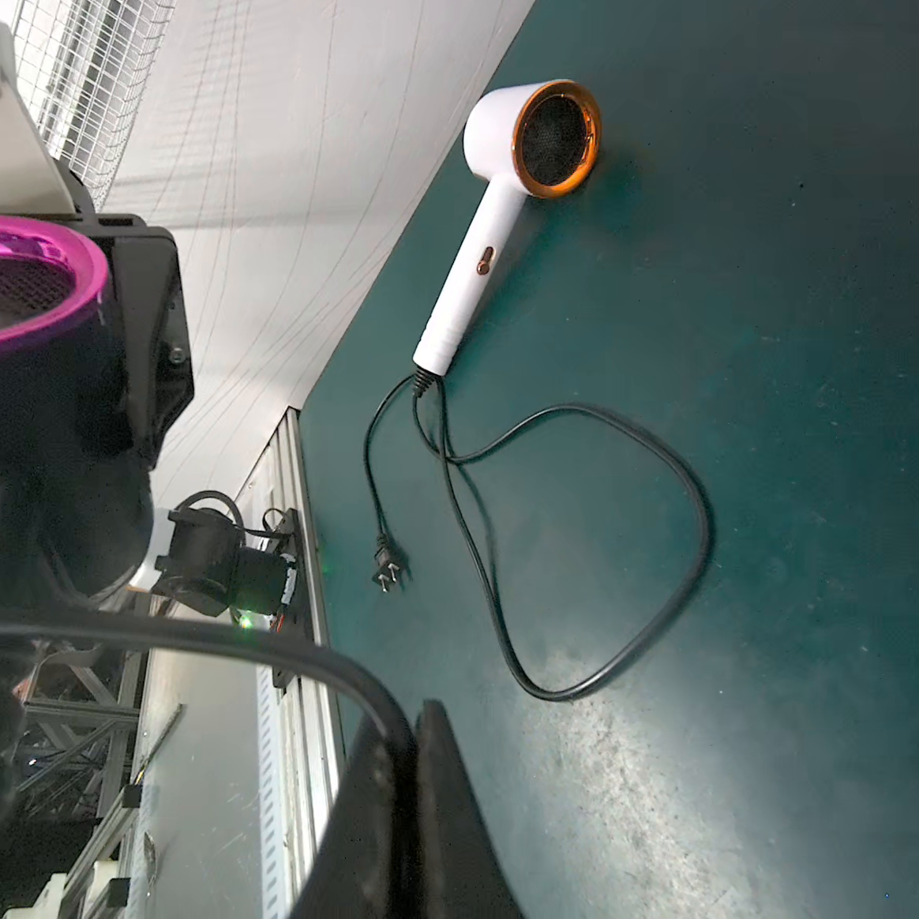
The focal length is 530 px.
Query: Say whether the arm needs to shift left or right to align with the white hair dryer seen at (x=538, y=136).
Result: right
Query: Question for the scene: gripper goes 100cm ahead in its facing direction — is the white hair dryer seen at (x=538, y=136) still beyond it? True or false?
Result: false
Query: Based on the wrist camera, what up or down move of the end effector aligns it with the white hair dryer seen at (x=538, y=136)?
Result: 9.6cm up
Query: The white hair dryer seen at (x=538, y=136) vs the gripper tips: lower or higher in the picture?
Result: higher
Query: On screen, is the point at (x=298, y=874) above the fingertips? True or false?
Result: false
